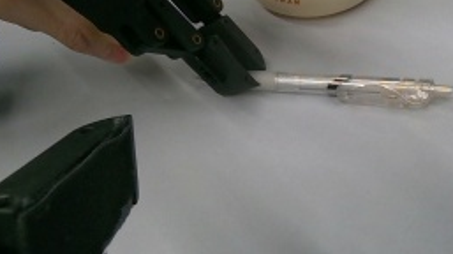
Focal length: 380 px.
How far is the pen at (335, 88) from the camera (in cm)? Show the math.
Actual size ≈ 10.6 cm
Opposite edges: (257, 84), (452, 96)
Apparent size = sqrt((452 - 257)^2 + (96 - 84)^2) = 195 px
Distance from the camera = focal length * actual size / apparent size = 380 * 10.6 / 195 = 20.7 cm
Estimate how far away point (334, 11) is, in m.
0.251
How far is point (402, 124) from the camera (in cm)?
19.3
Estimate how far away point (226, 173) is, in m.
0.193
